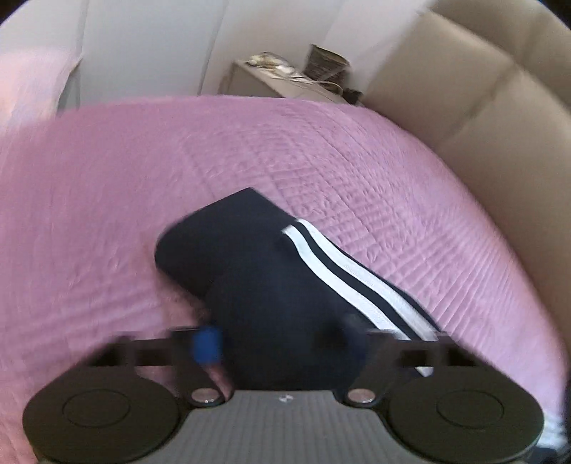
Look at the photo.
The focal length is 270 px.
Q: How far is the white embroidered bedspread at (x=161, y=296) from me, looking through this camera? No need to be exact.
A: not visible
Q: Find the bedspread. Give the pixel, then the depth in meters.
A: (x=107, y=214), 0.15 m
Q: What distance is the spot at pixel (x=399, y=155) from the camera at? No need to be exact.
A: about 0.36 m
